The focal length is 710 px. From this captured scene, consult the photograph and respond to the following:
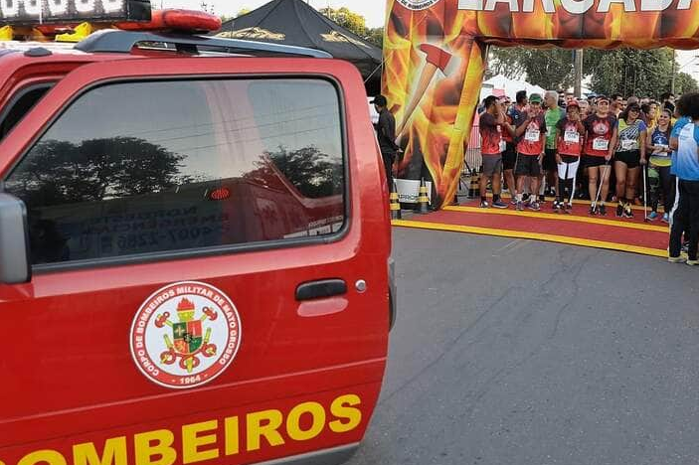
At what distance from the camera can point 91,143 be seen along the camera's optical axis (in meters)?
2.27

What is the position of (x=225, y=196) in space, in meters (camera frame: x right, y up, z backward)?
(-0.44, 0.13, -2.51)

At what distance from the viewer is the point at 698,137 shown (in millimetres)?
7094

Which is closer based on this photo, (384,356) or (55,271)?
(55,271)

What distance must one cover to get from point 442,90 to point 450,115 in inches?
15.4

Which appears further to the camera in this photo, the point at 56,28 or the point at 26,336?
the point at 56,28

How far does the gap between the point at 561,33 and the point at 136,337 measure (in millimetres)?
8846

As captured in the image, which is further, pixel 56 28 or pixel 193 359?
pixel 56 28

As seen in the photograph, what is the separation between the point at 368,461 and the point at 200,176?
1.75 m

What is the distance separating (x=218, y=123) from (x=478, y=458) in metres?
2.10

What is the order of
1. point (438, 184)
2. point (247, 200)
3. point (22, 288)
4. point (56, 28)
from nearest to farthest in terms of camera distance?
point (22, 288) < point (247, 200) < point (56, 28) < point (438, 184)

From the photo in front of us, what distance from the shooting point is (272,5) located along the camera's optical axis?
14811 millimetres

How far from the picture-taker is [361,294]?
106 inches

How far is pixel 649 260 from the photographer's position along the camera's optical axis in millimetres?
7881

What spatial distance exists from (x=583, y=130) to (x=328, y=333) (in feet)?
31.1

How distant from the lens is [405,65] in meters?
10.7

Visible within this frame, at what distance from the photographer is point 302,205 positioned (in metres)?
2.65

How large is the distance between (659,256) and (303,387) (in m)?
6.66

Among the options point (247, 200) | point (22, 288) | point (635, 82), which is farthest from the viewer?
point (635, 82)

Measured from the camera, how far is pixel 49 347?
2.14 meters

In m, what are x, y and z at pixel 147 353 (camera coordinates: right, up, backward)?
(-0.64, -0.38, -2.29)

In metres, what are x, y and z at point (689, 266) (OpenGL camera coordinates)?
(3.73, -0.38, -7.65)

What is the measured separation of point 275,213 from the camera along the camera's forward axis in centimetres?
260
